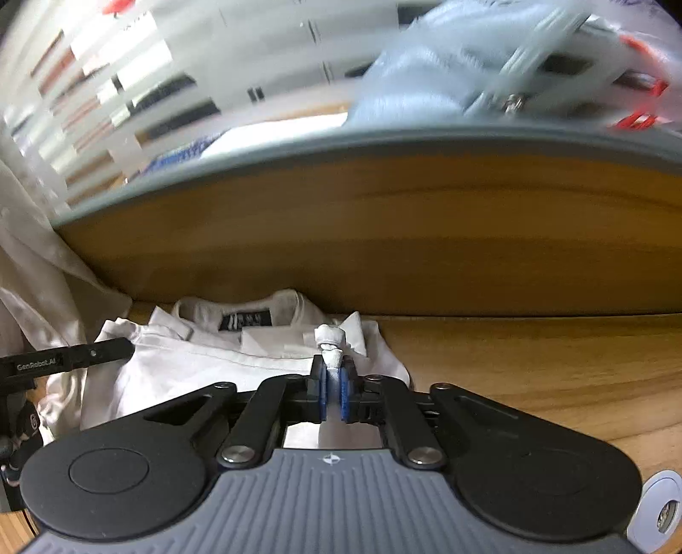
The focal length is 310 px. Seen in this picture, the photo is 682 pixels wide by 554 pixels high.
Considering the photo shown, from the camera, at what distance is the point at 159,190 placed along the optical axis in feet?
0.516

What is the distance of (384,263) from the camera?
0.167 meters

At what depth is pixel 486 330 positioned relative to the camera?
0.181 metres

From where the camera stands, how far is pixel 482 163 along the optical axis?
10.7cm

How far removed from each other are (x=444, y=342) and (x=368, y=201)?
0.337 feet

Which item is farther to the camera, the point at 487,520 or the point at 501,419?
the point at 501,419

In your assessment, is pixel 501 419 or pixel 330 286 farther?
pixel 330 286

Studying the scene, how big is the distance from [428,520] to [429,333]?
6.46 inches

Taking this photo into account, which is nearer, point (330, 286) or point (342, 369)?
point (342, 369)

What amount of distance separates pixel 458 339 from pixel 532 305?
5.4 cm

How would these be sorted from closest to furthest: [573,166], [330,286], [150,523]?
[150,523]
[573,166]
[330,286]

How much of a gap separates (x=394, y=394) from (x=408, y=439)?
0.070ft

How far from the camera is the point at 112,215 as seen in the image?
0.187 m

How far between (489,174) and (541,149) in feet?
0.086

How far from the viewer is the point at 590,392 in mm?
133

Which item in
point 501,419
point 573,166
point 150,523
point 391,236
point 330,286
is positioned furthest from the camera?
point 330,286

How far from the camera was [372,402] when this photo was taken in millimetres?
81

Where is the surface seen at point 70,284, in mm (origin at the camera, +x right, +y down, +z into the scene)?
(-275, -5, 256)

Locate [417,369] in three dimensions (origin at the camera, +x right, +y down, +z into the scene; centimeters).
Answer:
(5.3, 4.8, 18.1)

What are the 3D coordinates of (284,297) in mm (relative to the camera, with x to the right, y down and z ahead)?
(-30, 6, 209)

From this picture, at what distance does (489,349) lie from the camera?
0.568ft

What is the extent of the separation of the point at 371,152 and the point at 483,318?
130mm

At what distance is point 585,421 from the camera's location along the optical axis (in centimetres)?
12.5
